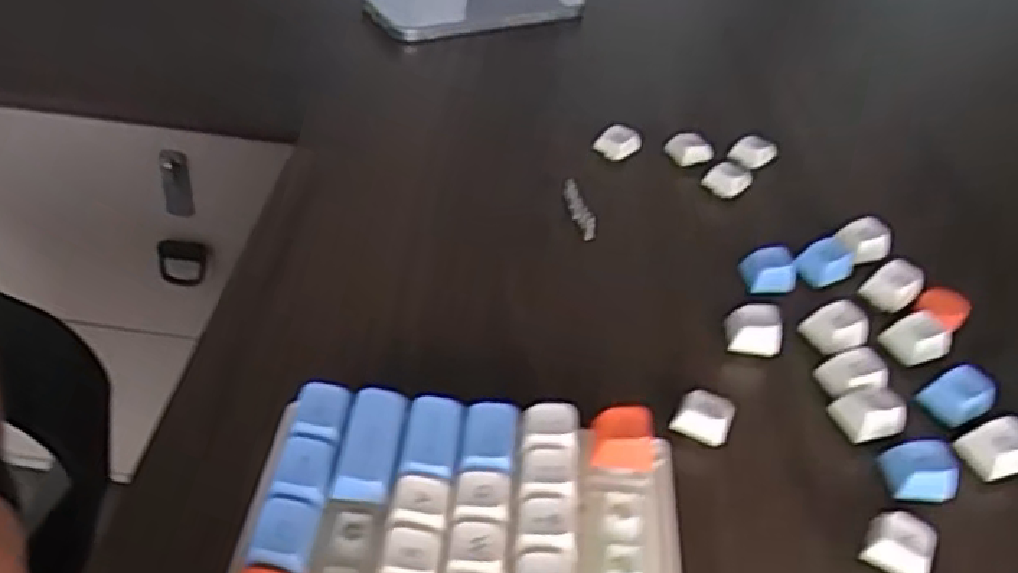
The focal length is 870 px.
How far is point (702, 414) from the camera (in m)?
0.32
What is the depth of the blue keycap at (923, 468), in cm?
30.7
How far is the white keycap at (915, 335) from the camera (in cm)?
36.3
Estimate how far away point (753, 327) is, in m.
0.35
